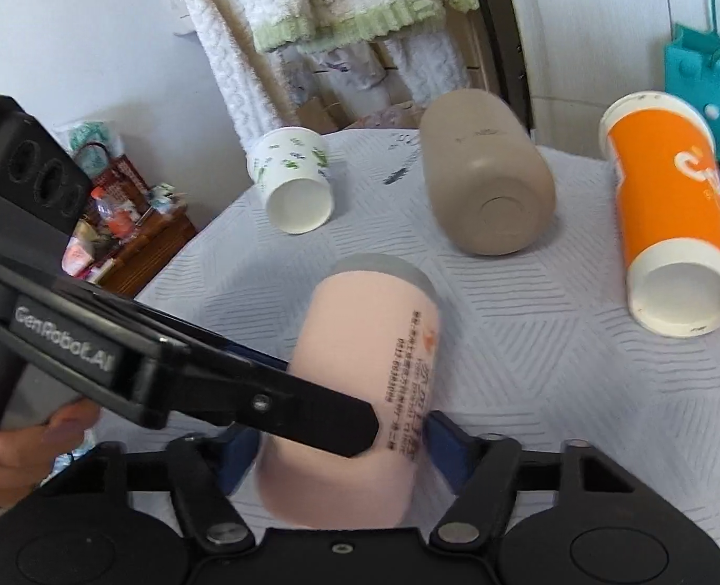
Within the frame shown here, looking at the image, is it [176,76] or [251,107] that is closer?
[251,107]

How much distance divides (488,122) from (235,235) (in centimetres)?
23.9

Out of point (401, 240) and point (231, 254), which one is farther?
point (231, 254)

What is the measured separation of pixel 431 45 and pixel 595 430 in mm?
959

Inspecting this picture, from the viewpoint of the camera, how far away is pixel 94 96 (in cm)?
92.5

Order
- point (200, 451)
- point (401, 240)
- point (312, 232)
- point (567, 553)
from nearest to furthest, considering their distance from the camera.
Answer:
point (567, 553), point (200, 451), point (401, 240), point (312, 232)

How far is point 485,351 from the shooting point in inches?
7.51

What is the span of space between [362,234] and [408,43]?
0.809 metres

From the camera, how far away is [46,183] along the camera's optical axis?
4.94 inches

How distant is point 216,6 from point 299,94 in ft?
2.245

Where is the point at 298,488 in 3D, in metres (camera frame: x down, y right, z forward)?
(0.059, -0.018, 0.108)

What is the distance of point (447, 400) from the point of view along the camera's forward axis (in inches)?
7.04

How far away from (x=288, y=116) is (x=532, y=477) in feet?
3.146

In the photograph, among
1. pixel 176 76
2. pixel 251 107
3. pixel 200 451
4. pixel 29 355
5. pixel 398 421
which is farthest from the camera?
pixel 176 76

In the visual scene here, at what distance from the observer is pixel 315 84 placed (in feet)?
4.416

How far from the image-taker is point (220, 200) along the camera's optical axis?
140.2cm

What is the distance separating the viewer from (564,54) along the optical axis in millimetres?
660

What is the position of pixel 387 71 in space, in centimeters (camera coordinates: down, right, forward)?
(-73.5, 9.9, 115.1)

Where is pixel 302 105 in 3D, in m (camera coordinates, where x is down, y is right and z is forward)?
(-0.710, -0.204, 1.351)

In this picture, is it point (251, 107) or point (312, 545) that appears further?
point (251, 107)

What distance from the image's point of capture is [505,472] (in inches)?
2.95

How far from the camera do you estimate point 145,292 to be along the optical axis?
0.332 metres

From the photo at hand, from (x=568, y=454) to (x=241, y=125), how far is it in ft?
3.121
